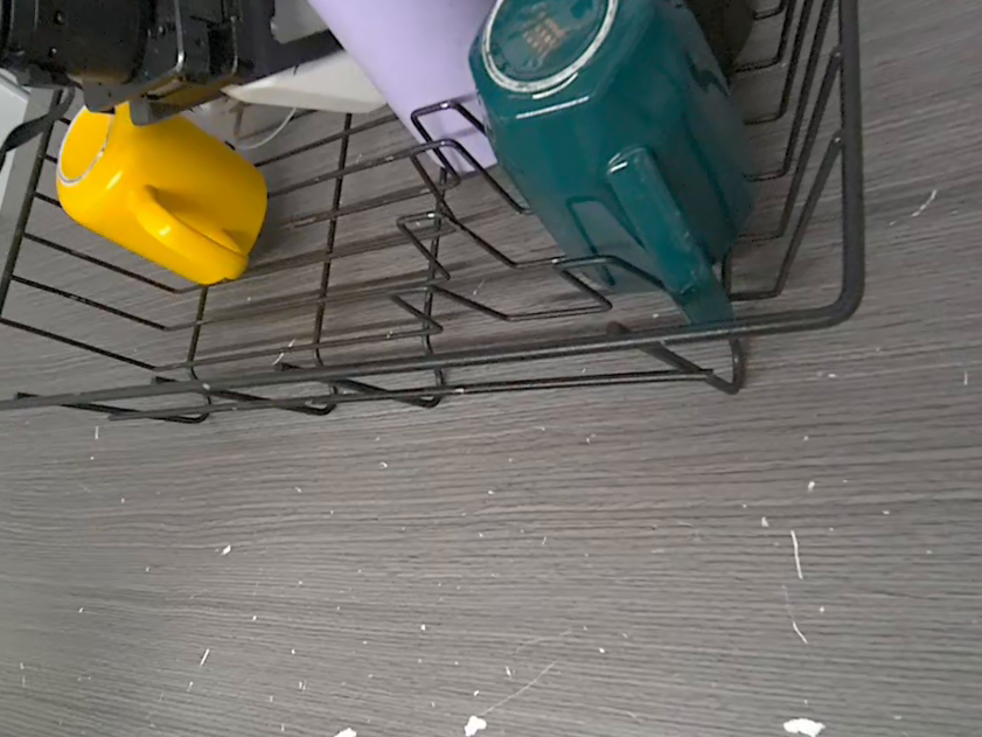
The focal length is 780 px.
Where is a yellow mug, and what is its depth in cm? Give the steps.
Location: (154, 183)
Edges: (131, 251), (194, 124)
Span in pixels = sqrt((194 - 131)^2 + (251 - 124)^2) = 142 px
Real span: about 7.5 cm
Distance = focal length * real span / span in pixels = 780 * 7.5 / 142 = 41.2 cm
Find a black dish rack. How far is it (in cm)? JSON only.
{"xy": [411, 291], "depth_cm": 42.8}
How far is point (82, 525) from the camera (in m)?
0.55
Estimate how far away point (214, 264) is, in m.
0.46
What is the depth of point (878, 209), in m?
0.32
